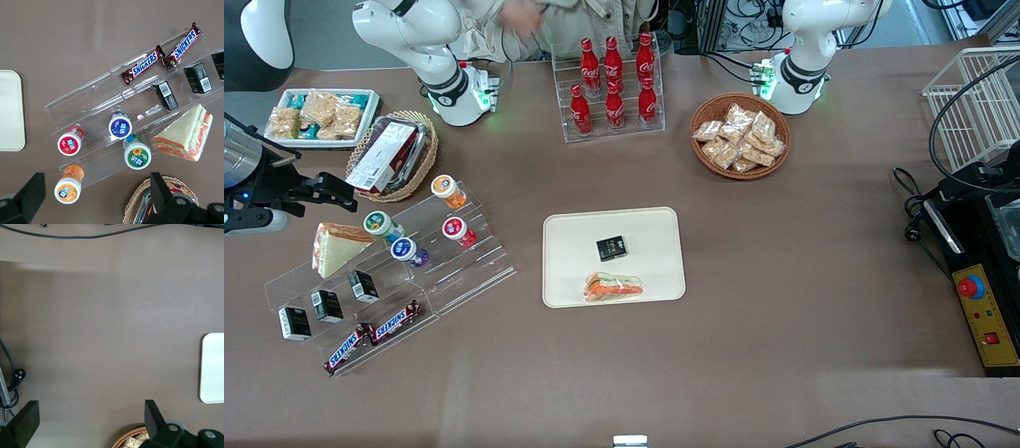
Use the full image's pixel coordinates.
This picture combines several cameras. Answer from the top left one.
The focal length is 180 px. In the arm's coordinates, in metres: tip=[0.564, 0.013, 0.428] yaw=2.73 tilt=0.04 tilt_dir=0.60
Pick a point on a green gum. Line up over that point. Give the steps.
Green gum: at (137, 156)
Going straight down, the gripper lands at: (110, 107)
Error right in the image ≈ 0.059 m
Error up in the image ≈ -0.072 m
Image right, in the arm's axes = (cos(yaw), sin(yaw)) = (cos(2.73), sin(2.73)) = (-0.916, 0.400)
Image up, in the arm's axes = (-sin(yaw), cos(yaw)) = (-0.400, -0.916)
Move = error right · image right + error up · image up = 0.059 · (-0.916, 0.400) + (-0.072) · (-0.400, -0.916) = (-0.025, 0.090) m
New position = tip + move = (0.564, 0.013) + (-0.025, 0.090) = (0.539, 0.103) m
Length of the move = √((-0.025)² + 0.090²) = 0.093 m
Lined up to begin with (within 0.02 m)? 0.093 ≥ 0.02, so no
